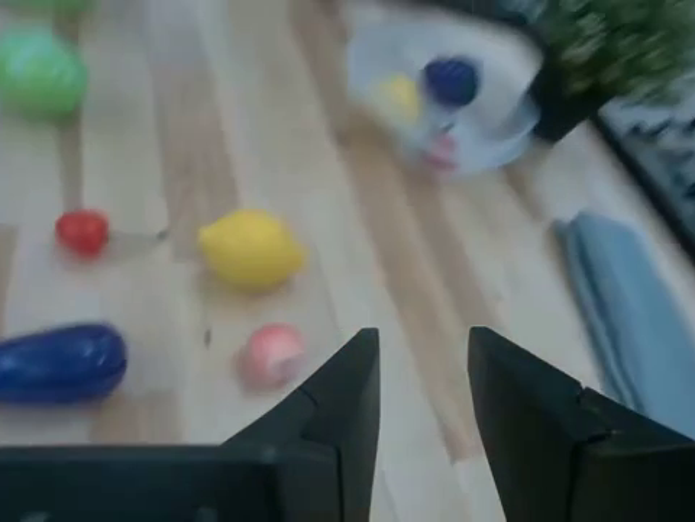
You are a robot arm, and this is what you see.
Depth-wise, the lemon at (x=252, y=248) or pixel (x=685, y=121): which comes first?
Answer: The lemon at (x=252, y=248)
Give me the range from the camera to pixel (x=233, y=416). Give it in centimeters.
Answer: Roughly 23.7 cm
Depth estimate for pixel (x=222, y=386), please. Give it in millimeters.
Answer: Roughly 244 mm
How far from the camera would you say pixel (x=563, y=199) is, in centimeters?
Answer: Roughly 47.3 cm
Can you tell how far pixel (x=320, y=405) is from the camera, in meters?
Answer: Roughly 0.068 m
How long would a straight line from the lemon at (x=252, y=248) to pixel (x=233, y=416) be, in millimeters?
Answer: Roughly 86 mm
